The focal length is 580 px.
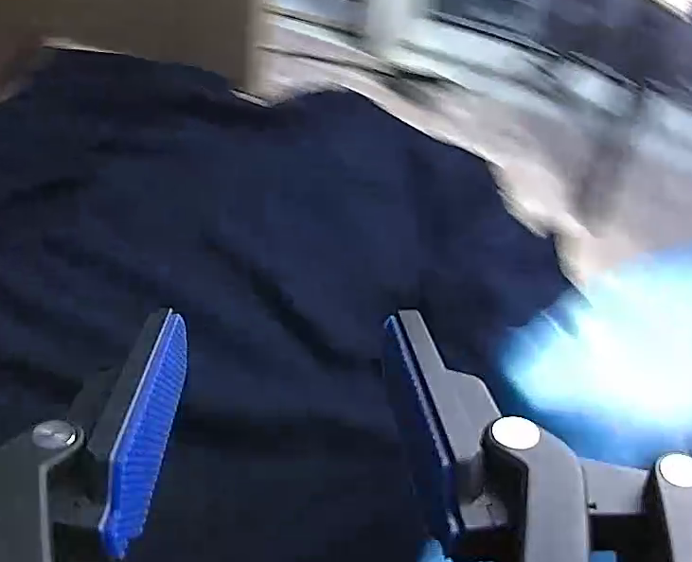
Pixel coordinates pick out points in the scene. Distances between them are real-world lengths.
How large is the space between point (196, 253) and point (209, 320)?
5.1 centimetres

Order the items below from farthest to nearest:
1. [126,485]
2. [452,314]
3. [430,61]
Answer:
[430,61] → [452,314] → [126,485]

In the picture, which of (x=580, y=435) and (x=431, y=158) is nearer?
(x=580, y=435)

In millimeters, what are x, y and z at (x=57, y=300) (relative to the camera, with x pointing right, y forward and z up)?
(-185, 350, -18)

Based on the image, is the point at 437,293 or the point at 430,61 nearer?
the point at 437,293

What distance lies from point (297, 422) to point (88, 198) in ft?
0.725

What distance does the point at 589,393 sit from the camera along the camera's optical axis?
255mm

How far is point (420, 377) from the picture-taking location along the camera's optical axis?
0.098 metres

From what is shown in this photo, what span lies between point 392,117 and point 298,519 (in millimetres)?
306

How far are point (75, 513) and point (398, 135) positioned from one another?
15.87 inches

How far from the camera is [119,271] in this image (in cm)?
36.6

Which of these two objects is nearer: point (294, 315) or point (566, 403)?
point (566, 403)

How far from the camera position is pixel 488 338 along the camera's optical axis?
320 mm

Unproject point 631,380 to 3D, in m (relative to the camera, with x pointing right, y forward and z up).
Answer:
(0.137, 0.258, -0.052)

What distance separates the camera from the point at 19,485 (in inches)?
2.57

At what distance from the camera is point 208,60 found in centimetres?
49.7

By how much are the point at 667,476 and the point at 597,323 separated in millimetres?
232

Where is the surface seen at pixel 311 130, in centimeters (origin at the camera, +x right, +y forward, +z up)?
(-2.6, 43.8, 11.4)

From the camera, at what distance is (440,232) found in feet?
1.290

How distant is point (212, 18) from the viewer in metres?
0.465

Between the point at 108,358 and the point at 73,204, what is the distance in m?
0.128

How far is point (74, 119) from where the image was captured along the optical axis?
1.417ft

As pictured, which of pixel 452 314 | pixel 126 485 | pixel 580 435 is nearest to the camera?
pixel 126 485
